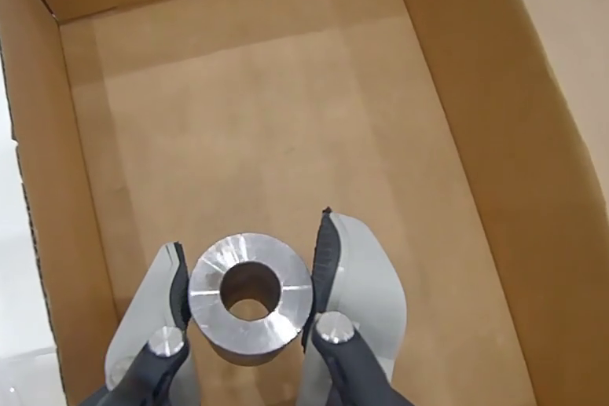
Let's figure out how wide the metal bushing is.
3.7 cm.
